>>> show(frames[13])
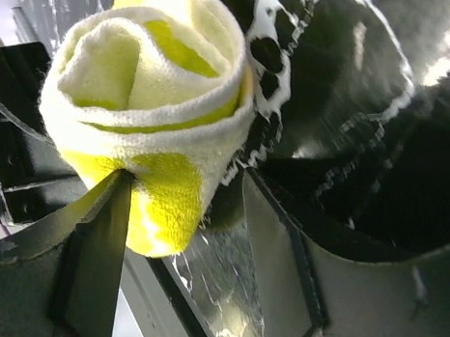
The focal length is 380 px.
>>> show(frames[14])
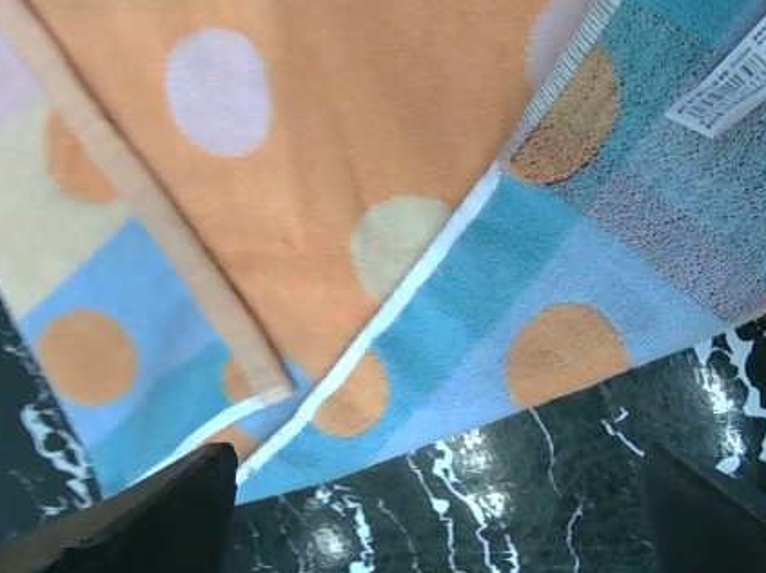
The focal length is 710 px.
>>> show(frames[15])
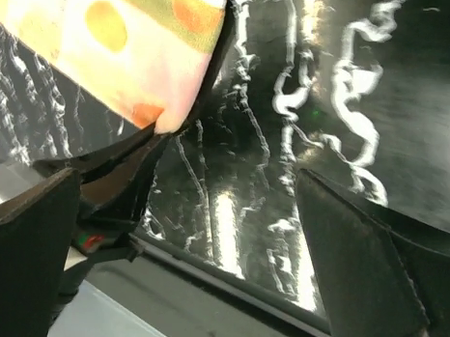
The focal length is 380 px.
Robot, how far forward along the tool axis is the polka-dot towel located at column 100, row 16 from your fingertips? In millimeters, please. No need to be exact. 183 mm ahead.
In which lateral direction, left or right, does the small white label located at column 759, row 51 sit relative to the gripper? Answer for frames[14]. Right!
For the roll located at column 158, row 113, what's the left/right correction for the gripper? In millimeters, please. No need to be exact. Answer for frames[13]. My estimate is 8 mm to the left.
